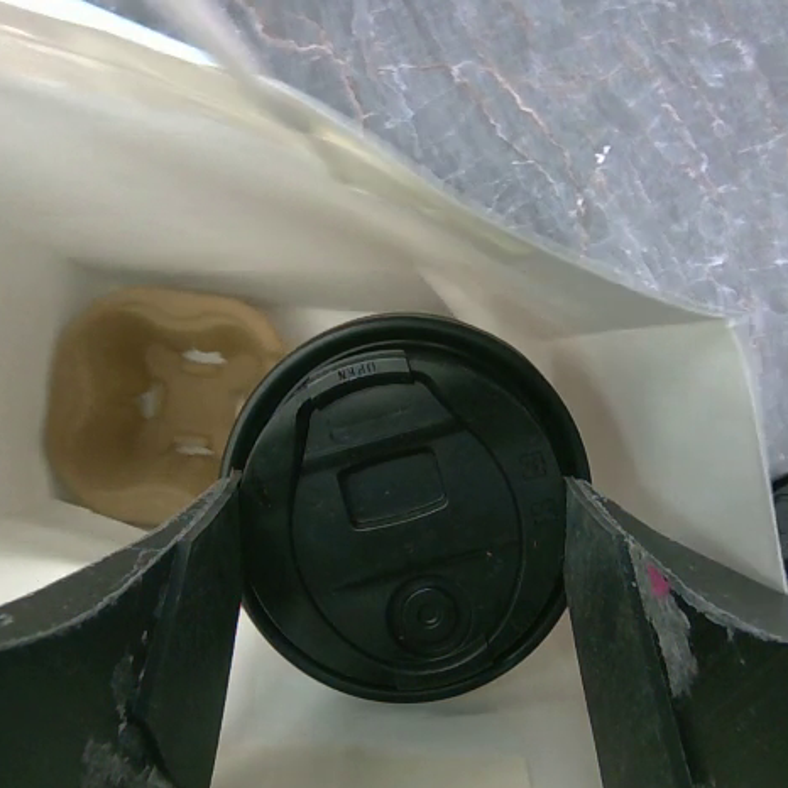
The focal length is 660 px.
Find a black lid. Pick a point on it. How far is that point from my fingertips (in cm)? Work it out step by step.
Where the fingertips would meet: at (406, 500), depth ≈ 14.9 cm
Black lid: at (404, 448), depth ≈ 14.1 cm
Ahead = object depth − fingertip depth = 14.1 − 14.9 = -0.8 cm
Right of the fingertips ≈ 0.0 cm
Down from the fingertips ≈ -1.2 cm
Straight-line distance = √(ahead² + right² + down²) = √((-0.8)² + 0.0² + (-1.2)²) = 1.4 cm
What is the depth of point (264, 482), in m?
0.140
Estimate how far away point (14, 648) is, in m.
0.062
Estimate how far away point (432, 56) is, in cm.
38.6
